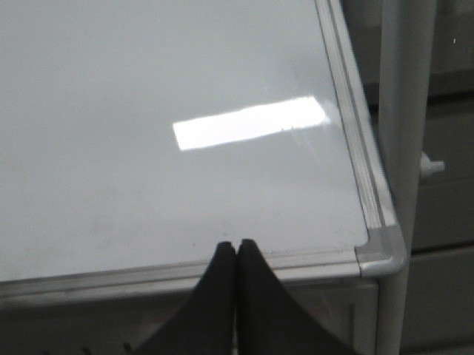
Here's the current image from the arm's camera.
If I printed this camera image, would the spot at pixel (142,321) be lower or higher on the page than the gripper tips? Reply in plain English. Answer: The spot at pixel (142,321) is lower in the camera image.
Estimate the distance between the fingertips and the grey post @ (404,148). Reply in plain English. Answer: Right now, the grey post @ (404,148) is 0.164 meters from the gripper tips.
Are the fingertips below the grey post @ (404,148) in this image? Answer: Yes.
